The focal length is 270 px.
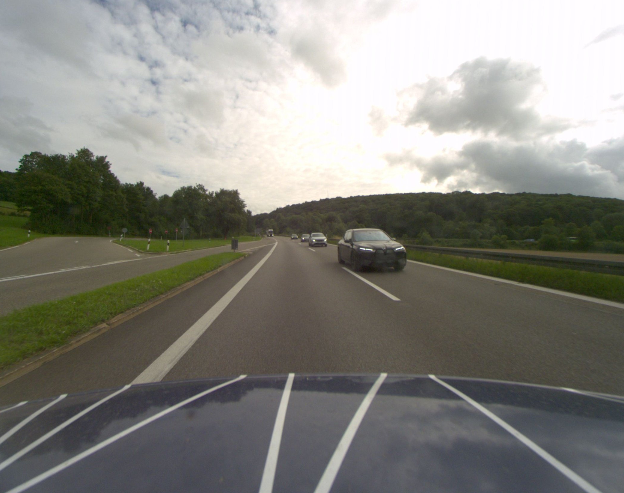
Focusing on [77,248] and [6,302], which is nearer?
[6,302]

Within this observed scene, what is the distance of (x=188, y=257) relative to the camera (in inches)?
758

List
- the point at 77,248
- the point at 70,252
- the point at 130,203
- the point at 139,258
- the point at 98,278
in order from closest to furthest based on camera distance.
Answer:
1. the point at 98,278
2. the point at 139,258
3. the point at 70,252
4. the point at 77,248
5. the point at 130,203

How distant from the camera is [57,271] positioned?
11742mm

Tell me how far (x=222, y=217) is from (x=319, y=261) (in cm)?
6796

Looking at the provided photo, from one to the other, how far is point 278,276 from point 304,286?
8.08 feet

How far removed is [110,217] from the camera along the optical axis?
209 feet

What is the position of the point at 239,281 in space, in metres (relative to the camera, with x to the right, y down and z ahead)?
(-2.68, 1.26, 9.79)

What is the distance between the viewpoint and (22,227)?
136ft

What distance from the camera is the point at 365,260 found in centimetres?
1289

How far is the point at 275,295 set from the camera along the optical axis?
753 centimetres

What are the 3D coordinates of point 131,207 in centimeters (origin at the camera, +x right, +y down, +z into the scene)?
(-5244, -1131, 7485)

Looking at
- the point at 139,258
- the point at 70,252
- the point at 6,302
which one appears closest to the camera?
the point at 6,302

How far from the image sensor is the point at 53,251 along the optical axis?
66.1 feet

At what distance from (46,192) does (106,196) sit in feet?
46.6

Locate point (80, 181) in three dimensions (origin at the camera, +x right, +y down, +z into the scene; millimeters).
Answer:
(-44768, -12489, 48992)

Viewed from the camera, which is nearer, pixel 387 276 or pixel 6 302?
pixel 6 302

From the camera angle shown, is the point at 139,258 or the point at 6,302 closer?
the point at 6,302

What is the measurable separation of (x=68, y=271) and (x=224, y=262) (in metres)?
6.92

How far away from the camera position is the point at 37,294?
7.33 m

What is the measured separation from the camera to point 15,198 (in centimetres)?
3997

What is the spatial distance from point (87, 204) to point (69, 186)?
17213 millimetres

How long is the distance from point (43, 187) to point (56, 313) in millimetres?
54898
